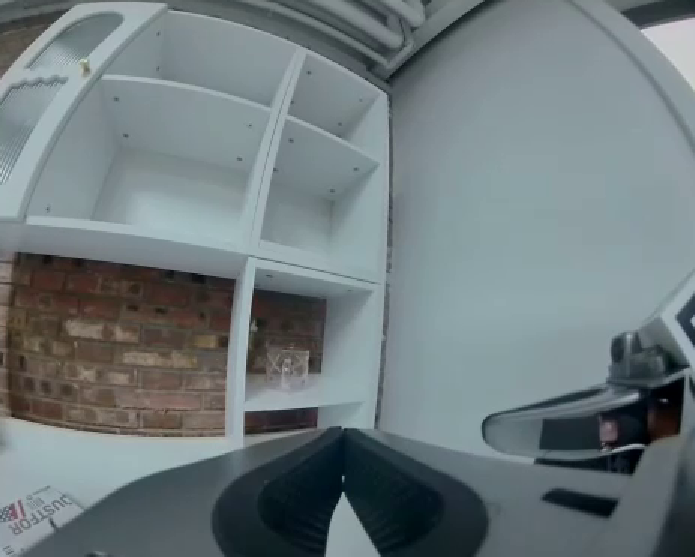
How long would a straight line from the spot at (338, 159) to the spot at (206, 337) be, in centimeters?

Approx. 60.1 centimeters.

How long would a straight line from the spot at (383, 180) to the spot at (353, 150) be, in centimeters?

Approx. 10.7 centimeters.

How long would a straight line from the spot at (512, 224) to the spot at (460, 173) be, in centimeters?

Approx. 30.3 centimeters.

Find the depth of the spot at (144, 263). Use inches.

Approx. 16.8 inches.

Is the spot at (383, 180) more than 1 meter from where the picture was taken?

No.

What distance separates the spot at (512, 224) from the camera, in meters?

Approx. 0.631 meters.

